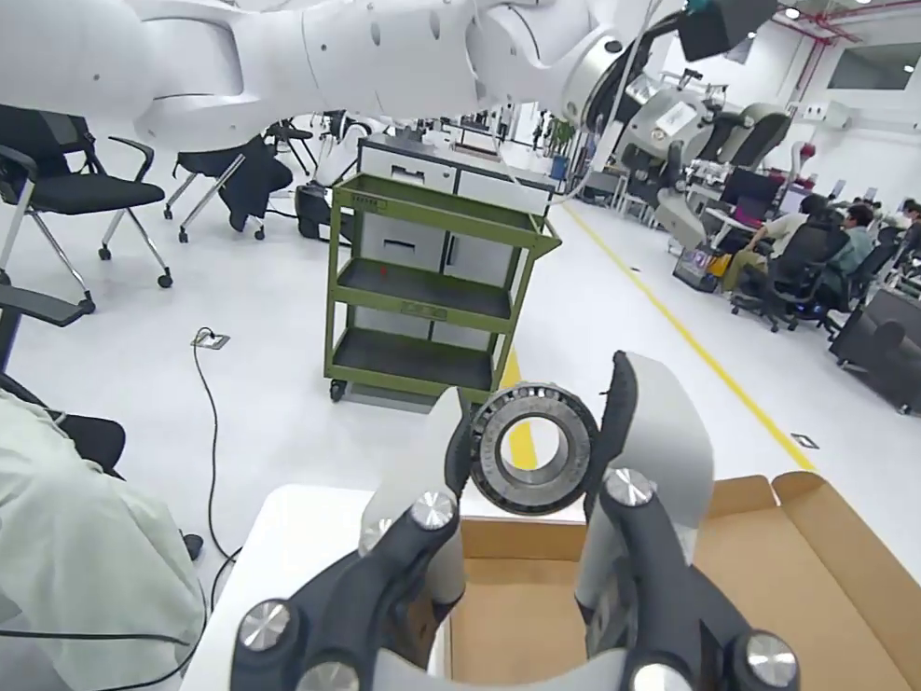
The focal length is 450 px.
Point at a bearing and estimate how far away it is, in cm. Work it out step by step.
Position in the image: (533, 494)
Opposite edges: (515, 514), (546, 385)
Size in the image = √((546 - 515)² + (514 - 385)²) = 133 px
True size ≈ 3.5 cm
Distance = focal length × true size / size in the image = 450 × 3.5 / 133 = 11.8 cm
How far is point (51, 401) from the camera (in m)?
1.349
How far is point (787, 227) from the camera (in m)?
3.752
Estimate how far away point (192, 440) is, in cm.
137.0
